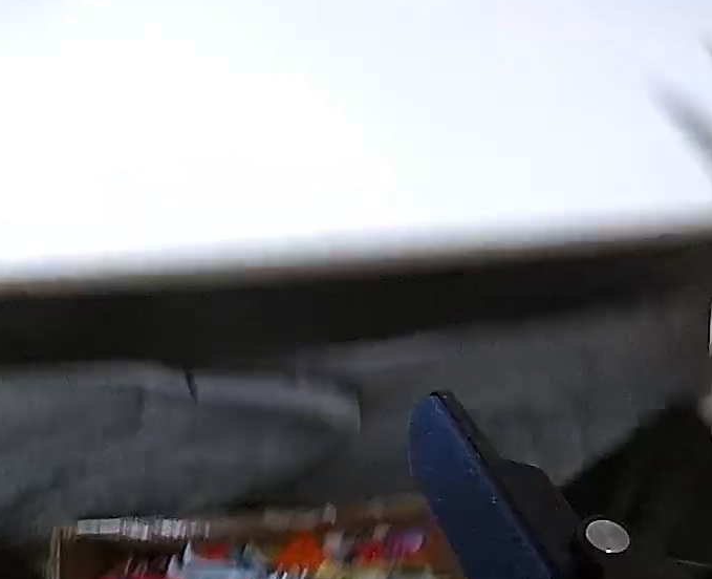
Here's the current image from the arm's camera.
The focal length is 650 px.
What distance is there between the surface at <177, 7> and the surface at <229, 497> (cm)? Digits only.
31.3
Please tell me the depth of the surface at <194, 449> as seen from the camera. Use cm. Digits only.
32.3
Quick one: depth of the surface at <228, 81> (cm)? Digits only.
18.4
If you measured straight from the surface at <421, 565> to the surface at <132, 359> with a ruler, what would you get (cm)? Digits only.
58.3
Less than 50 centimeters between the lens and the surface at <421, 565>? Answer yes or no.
No
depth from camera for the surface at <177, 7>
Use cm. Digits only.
19.7
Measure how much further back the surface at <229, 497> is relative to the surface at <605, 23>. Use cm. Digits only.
15.5
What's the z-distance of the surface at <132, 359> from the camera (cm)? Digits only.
18.5
